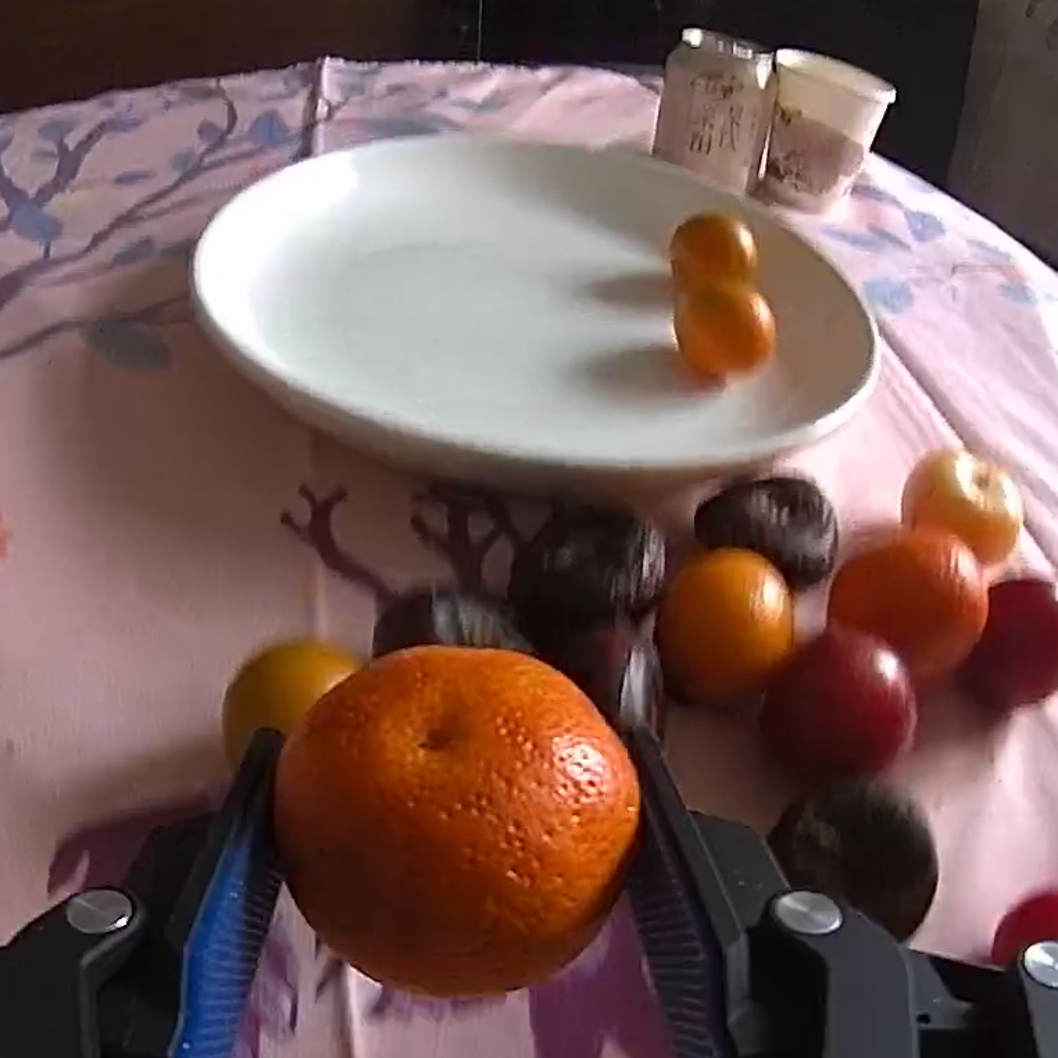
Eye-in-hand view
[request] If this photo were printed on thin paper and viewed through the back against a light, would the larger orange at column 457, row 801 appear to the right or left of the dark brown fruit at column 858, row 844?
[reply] right
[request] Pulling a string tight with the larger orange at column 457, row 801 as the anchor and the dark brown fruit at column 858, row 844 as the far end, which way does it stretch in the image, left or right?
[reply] right
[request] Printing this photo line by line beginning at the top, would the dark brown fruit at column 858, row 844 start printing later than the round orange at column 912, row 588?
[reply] yes
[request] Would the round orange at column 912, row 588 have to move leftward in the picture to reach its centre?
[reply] yes
